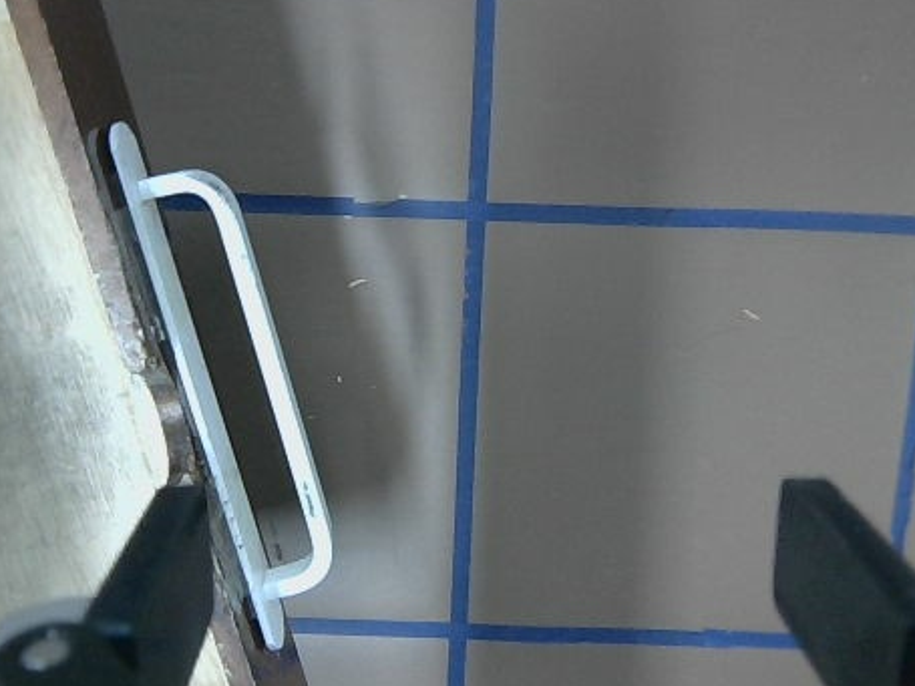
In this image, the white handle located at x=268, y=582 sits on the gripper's left.
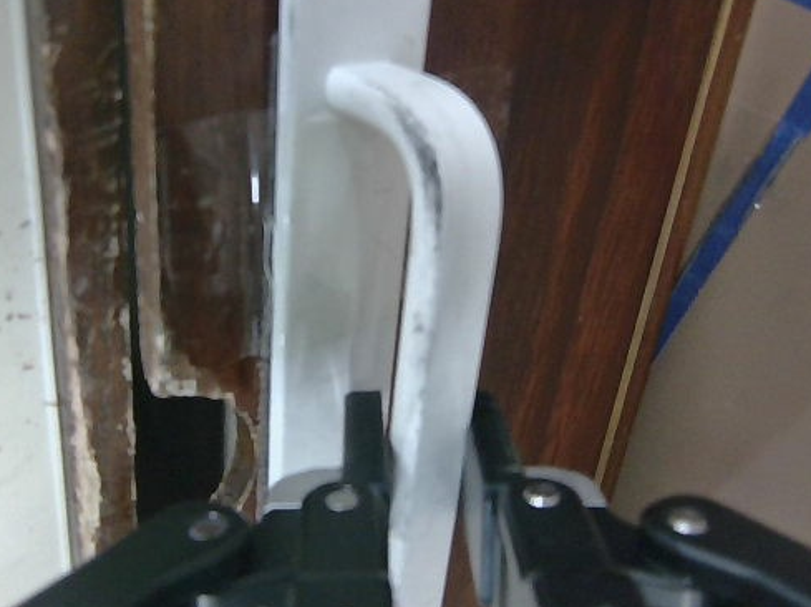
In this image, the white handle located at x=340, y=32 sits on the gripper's left.
